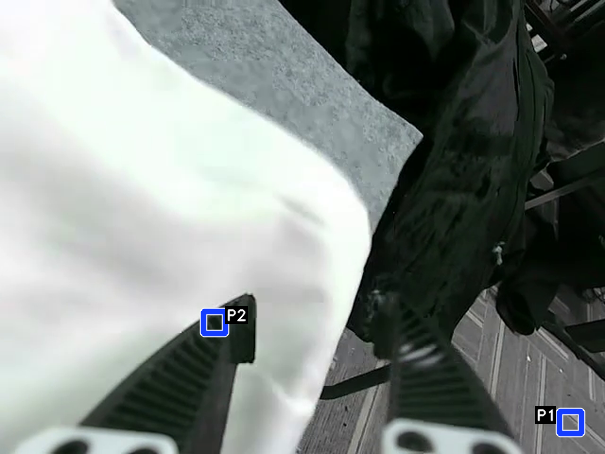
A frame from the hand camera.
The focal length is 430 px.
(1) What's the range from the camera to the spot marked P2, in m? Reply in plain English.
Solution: Seen from the camera, the spot marked P2 lies at a depth of 0.11m.
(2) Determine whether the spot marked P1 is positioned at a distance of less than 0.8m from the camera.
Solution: No.
